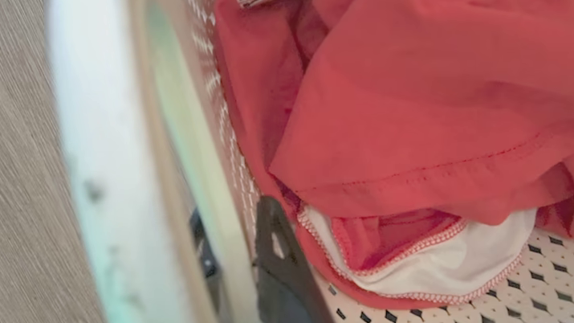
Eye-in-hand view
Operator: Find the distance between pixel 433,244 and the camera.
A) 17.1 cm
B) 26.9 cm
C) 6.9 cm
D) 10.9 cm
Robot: A) 17.1 cm
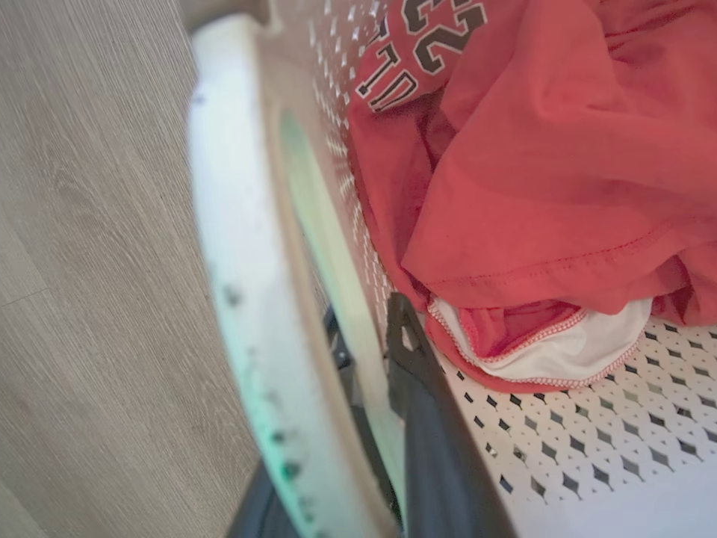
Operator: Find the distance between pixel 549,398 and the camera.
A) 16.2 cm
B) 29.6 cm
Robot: A) 16.2 cm
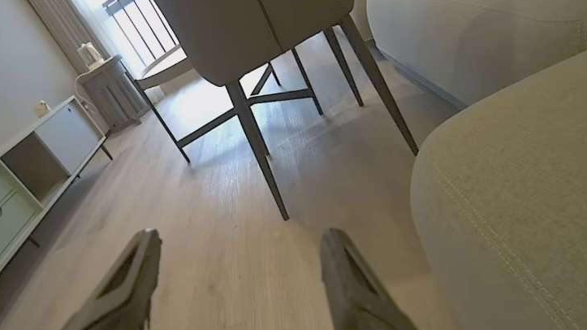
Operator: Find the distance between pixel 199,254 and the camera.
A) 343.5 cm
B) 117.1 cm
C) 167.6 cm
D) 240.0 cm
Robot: B) 117.1 cm
